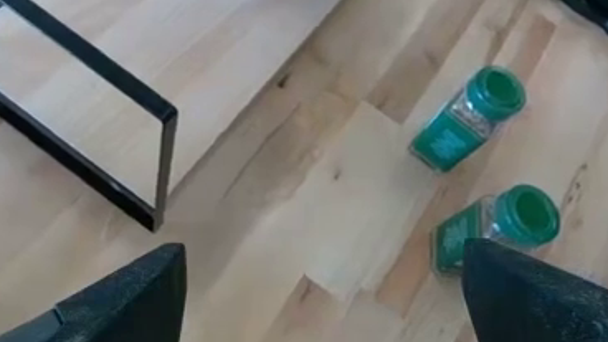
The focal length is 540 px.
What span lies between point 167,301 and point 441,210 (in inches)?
16.88

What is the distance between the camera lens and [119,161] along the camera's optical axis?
0.37m

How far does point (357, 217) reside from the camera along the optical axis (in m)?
0.47

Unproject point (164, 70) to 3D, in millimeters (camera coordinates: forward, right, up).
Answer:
(416, -111, 79)

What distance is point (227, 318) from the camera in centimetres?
39.6

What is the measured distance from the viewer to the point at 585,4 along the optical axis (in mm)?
677

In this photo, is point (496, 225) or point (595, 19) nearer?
point (496, 225)

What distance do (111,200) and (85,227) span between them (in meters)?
0.03

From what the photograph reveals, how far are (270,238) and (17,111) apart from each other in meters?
0.21

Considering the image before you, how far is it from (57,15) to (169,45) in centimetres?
8.9

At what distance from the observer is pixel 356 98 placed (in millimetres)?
520

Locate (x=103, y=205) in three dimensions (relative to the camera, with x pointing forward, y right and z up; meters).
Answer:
(0.403, -0.155, -0.027)

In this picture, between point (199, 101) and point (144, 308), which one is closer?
point (144, 308)

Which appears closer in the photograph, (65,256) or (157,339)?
(157,339)

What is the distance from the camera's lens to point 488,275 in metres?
0.10

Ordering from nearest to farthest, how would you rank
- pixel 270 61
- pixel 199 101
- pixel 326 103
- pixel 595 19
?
pixel 199 101 → pixel 270 61 → pixel 326 103 → pixel 595 19

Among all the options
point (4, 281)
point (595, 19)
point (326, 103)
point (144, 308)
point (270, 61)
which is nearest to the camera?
point (144, 308)

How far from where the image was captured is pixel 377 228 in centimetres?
46.6

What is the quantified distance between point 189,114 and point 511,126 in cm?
34.0

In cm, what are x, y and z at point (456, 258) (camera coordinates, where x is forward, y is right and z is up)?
(43.3, 12.0, -6.9)

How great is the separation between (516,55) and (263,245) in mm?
377

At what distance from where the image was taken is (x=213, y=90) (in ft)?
1.38

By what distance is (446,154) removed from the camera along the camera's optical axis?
18.96 inches
